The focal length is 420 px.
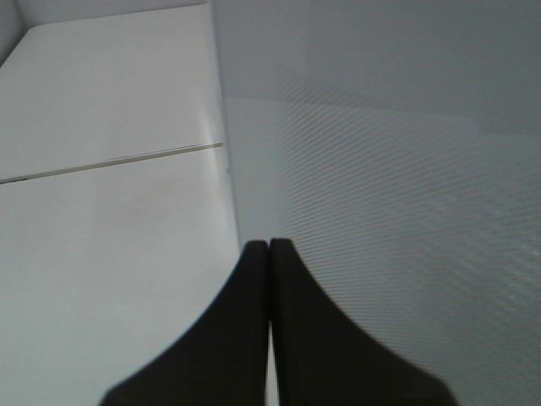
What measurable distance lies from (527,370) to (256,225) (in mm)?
166

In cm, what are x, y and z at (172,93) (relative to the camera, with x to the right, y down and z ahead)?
(-15.7, -14.7, 67.8)

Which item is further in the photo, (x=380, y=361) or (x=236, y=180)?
(x=236, y=180)

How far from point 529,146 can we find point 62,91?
2.429 feet

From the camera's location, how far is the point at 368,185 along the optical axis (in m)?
0.182

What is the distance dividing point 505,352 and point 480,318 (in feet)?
0.051

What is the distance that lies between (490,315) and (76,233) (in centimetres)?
38.6

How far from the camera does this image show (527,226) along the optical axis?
13.7 centimetres

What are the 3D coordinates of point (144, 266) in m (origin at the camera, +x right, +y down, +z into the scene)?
(-0.114, 0.076, 0.384)

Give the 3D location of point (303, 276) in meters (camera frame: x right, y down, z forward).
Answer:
(0.008, 0.021, 0.096)

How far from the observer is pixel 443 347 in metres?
0.191

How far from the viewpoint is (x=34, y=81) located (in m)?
0.756

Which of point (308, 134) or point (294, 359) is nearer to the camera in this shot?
point (294, 359)

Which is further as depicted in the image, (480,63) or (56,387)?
(56,387)

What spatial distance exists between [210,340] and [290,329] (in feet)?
0.047

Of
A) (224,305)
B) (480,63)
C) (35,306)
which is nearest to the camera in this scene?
(224,305)

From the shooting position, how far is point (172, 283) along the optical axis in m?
0.365

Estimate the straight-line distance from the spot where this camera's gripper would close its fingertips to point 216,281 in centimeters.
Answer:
25.3

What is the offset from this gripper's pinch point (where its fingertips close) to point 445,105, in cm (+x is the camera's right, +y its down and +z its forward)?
(5.9, -5.8, 1.9)

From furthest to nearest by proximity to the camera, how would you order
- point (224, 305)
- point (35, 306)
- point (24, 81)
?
1. point (24, 81)
2. point (35, 306)
3. point (224, 305)

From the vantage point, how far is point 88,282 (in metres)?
0.374

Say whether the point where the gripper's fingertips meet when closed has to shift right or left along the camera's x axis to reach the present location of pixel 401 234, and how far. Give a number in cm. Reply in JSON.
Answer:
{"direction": "right", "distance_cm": 5.7}

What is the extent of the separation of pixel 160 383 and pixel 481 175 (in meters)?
0.124

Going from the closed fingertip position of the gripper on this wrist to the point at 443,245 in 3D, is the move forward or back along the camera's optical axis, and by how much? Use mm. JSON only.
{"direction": "forward", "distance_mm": 45}

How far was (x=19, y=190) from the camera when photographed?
495mm

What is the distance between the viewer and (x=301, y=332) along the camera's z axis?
73mm

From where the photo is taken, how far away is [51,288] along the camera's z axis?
37.3 cm
